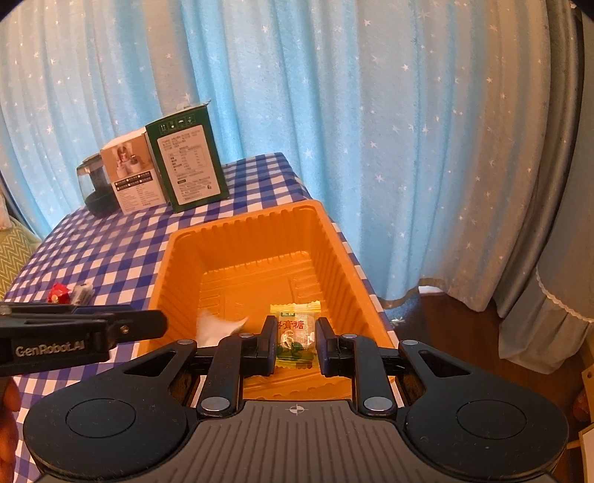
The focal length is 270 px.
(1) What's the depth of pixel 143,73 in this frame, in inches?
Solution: 27
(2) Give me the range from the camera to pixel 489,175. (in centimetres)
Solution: 79
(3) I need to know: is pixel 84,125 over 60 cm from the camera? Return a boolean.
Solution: True
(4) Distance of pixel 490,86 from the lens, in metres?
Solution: 0.60
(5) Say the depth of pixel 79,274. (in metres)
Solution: 0.43
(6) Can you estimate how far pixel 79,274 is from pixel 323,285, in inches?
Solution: 19
